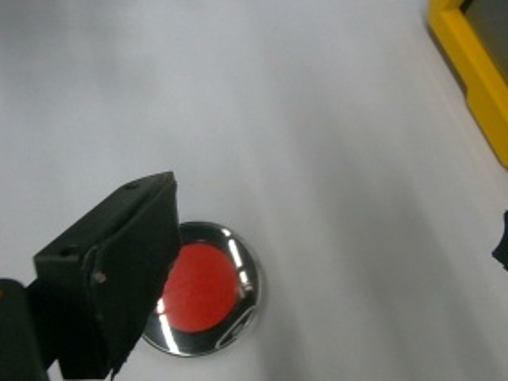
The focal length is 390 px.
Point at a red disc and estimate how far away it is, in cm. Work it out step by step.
Position in the image: (201, 287)
Opposite edges: (186, 331), (217, 249)
Size in pixels = sqrt((217 - 186)**2 + (331 - 249)**2) = 88 px
Actual size ~ 3.9 cm
Depth = focal length * actual size / size in pixels = 390 * 3.9 / 88 = 17.3 cm
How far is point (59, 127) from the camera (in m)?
0.206
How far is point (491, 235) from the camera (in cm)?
23.5
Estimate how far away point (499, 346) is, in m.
0.210
